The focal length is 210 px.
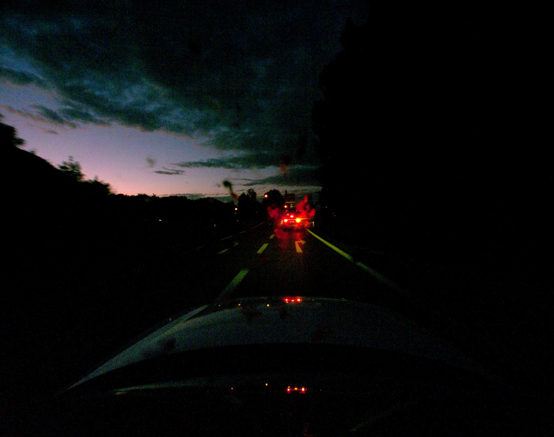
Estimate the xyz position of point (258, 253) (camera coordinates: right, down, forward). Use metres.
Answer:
(-0.96, 1.54, 9.00)

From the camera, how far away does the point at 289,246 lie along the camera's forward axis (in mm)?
10693

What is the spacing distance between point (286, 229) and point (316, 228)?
12.7ft

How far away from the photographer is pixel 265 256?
8.30 metres

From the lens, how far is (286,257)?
7994 mm

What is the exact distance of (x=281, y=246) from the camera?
1094 centimetres

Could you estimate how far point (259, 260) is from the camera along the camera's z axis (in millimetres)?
7481

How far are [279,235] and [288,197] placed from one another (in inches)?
1336

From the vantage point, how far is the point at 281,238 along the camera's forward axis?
15.1m

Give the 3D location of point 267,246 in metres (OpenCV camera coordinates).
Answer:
(-0.71, 1.53, 10.80)

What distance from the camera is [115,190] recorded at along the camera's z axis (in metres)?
35.3

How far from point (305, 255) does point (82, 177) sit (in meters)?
37.4

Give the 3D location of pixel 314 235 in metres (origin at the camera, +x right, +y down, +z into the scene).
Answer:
(2.71, 1.46, 16.95)

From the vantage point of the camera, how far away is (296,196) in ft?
163

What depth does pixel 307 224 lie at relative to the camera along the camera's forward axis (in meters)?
33.3
